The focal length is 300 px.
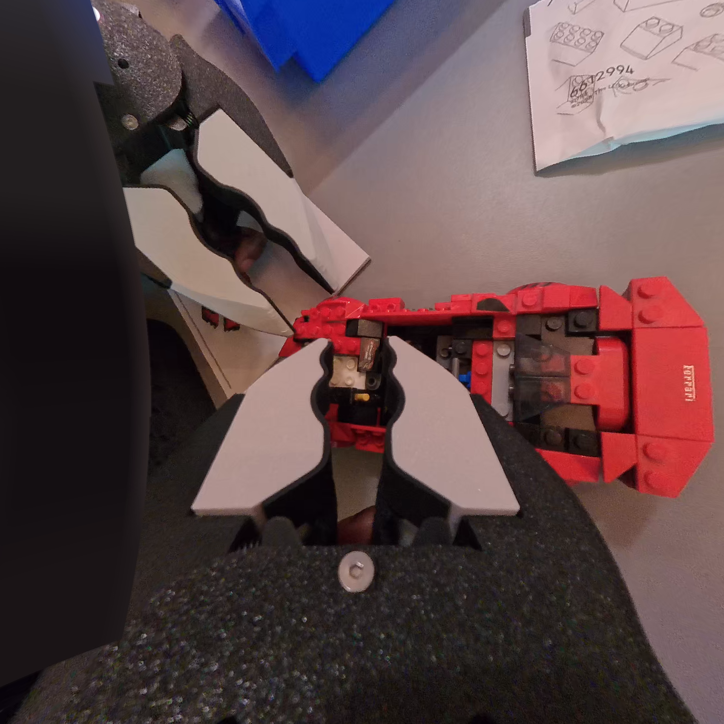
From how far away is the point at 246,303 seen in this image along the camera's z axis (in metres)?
0.138

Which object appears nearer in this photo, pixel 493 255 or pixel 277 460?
pixel 277 460

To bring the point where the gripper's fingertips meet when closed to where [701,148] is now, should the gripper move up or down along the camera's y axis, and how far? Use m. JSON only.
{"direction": "up", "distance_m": 0.074}

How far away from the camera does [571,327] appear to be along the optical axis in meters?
0.103

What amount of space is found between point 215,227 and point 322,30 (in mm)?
138

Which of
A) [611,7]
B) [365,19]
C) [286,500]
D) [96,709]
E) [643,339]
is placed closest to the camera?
[96,709]

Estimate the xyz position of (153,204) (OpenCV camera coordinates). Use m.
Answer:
(-0.088, -0.066, 0.128)

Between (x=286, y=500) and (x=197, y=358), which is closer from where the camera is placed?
(x=286, y=500)

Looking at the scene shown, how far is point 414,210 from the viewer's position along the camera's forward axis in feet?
0.544

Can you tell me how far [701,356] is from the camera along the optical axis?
0.281ft

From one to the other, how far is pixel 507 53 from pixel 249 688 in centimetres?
25.1

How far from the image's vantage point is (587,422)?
3.87 inches

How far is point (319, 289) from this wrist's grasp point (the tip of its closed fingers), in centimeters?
5.7

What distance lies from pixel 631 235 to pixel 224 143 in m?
0.177

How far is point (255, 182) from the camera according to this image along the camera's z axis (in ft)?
0.456

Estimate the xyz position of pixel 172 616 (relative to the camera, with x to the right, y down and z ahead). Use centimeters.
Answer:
(-2.8, 3.8, 4.5)

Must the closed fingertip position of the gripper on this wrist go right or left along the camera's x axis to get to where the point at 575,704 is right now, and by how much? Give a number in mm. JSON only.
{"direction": "right", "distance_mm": 28}

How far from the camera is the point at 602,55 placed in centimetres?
13.3

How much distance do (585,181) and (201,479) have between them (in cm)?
18.3

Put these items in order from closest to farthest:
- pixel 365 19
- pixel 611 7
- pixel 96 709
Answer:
pixel 96 709 → pixel 611 7 → pixel 365 19

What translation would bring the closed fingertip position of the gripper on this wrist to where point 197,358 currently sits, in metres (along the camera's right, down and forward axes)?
(-0.117, 0.007, 0.075)

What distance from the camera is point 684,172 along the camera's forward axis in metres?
0.119

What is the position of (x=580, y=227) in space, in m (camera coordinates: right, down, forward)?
(0.095, -0.058, 0.131)

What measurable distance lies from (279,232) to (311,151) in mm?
102

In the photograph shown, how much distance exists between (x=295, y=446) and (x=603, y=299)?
0.346 ft

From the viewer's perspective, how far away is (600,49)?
0.439 feet

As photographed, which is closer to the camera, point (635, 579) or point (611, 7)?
point (635, 579)
